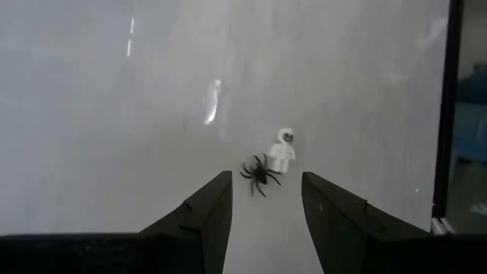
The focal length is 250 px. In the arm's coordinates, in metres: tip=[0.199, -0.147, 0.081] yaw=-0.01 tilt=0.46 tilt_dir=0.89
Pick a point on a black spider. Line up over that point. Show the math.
Black spider: pixel (259, 175)
Spot straight below the gripper: (227, 165)
Gap right in the image ≈ 0.025 m
Gap up in the image ≈ -0.009 m
Image right, in the arm's axes = (cos(yaw), sin(yaw)) = (cos(-0.01), sin(-0.01)) = (1.000, -0.010)
Image up, in the arm's axes = (-sin(yaw), cos(yaw)) = (0.010, 1.000)
Move = gap right × image right + gap up × image up = 0.025 × (1.000, -0.010) + (-0.009) × (0.010, 1.000) = (0.025, -0.009) m
Goal = tip + move = (0.199, -0.147) + (0.025, -0.009) = (0.224, -0.156) m
Distance to move = √(0.025² + (-0.009)²) = 0.027 m
Lined up already (within 0.02 m)? 0.027 ≥ 0.02, so no
